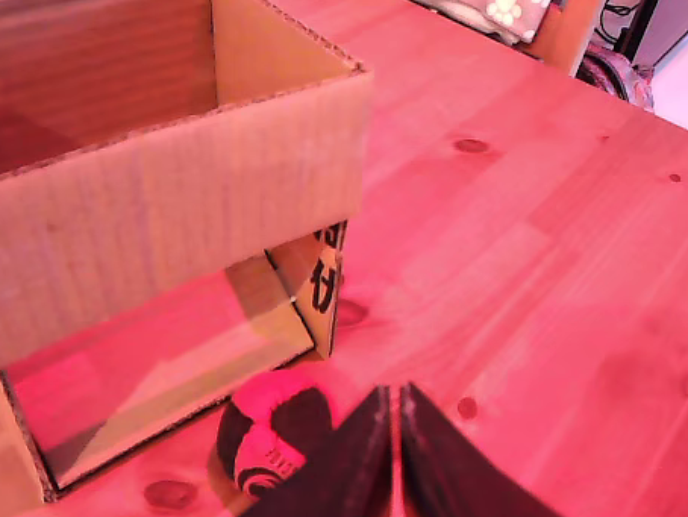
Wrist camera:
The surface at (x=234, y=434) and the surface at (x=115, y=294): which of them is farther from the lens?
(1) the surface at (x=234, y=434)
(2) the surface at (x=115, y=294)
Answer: (1)
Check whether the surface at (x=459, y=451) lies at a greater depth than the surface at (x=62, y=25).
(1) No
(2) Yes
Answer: (1)
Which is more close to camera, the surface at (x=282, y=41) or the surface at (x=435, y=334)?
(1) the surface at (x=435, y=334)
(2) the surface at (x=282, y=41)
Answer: (2)
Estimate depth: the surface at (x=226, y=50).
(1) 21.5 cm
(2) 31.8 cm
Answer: (2)
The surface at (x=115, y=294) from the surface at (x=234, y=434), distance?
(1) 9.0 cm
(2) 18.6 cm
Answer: (1)
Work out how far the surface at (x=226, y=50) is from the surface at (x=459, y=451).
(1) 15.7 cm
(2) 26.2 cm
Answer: (2)
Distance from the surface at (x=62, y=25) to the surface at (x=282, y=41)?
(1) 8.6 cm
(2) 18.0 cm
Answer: (1)
